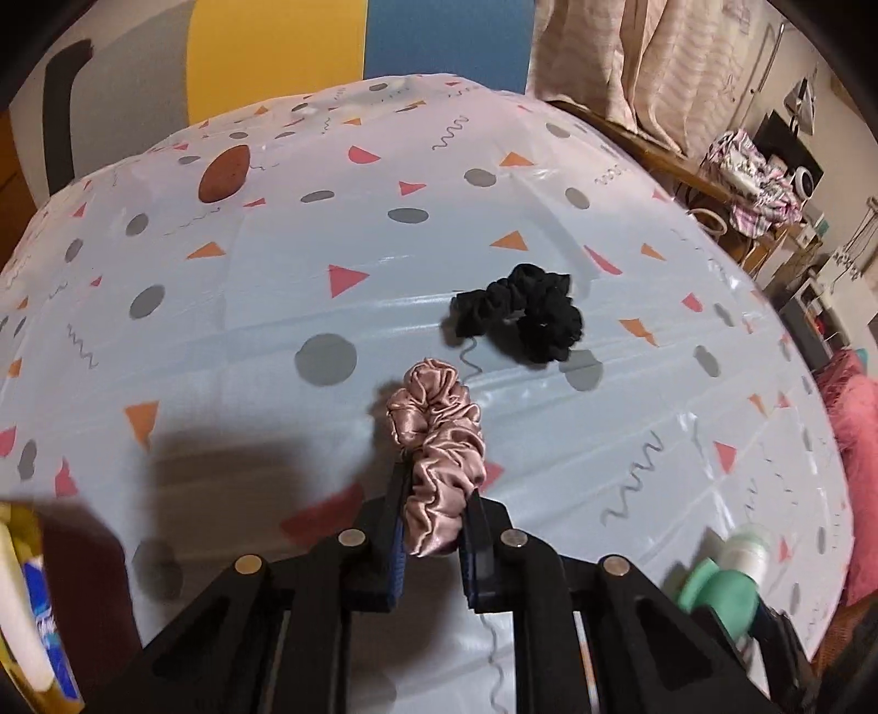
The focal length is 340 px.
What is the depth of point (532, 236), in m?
0.241
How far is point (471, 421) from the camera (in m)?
0.115
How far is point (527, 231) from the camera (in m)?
0.244
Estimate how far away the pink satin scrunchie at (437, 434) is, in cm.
11.3
